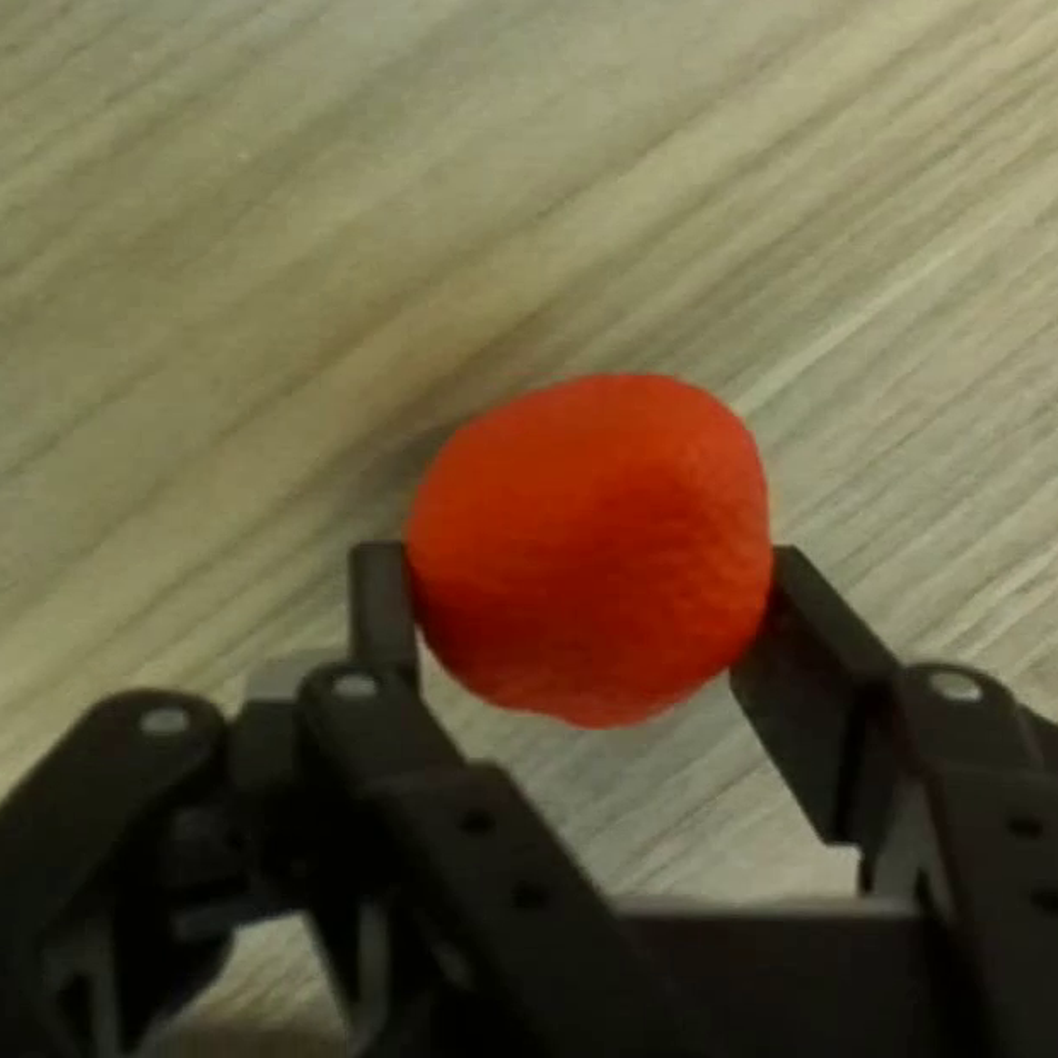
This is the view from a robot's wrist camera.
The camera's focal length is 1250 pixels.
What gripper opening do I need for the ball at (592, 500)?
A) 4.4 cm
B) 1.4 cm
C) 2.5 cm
A) 4.4 cm
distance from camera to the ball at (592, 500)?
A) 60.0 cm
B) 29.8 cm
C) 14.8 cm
C) 14.8 cm
